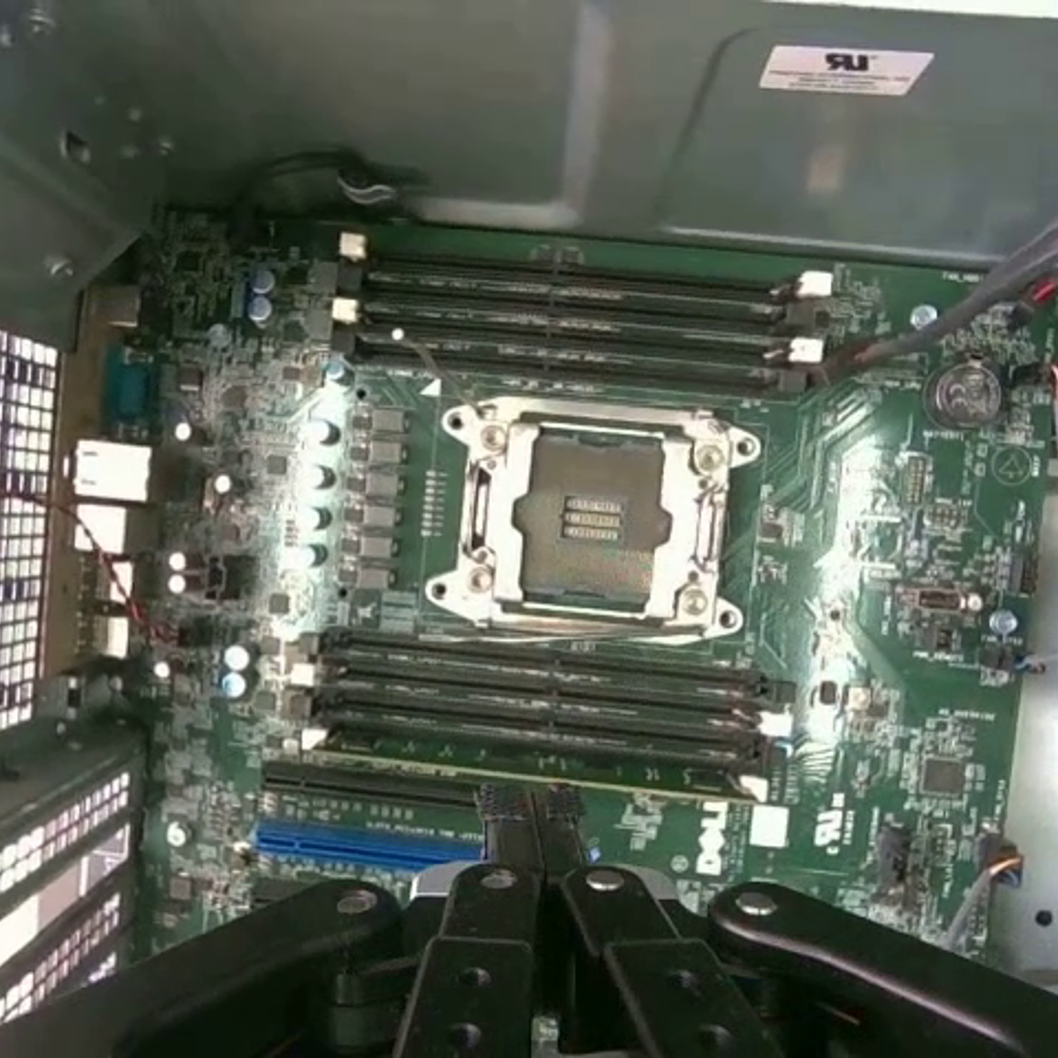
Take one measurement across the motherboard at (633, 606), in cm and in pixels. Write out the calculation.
True size ≈ 30.3 cm
Endpoints: (89, 578), (1029, 628)
Apparent size = √((1029 - 89)² + (628 - 578)²) = 941 px
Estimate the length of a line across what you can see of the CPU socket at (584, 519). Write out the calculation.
True size ≈ 8.4 cm
Endpoints: (463, 510), (722, 530)
Apparent size = √((722 - 463)² + (530 - 510)²) = 260 px
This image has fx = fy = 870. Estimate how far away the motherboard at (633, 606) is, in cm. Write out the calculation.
Depth = focal length · true size / apparent size = 870 · 30.3 / 941 = 28.0 cm
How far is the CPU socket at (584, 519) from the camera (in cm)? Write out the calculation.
Depth = focal length · true size / apparent size = 870 · 8.4 / 260 = 28.1 cm
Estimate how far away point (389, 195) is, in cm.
26.9
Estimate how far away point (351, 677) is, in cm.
28.8
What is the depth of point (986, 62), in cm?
16.5
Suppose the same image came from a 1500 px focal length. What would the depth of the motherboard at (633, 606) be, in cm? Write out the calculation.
Depth = focal length · true size / apparent size = 1500 · 30.3 / 941 = 48.3 cm
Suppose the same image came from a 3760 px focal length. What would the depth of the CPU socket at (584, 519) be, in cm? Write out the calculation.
Depth = focal length · true size / apparent size = 3760 · 8.4 / 260 = 121.5 cm
